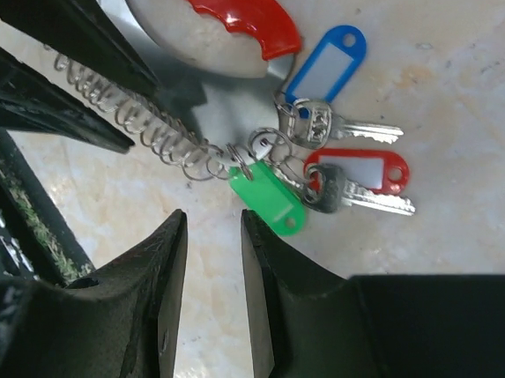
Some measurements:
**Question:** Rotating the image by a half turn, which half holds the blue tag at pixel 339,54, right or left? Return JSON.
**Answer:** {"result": "left"}

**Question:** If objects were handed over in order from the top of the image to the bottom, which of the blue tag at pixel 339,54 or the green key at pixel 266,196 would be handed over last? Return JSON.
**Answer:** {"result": "the green key"}

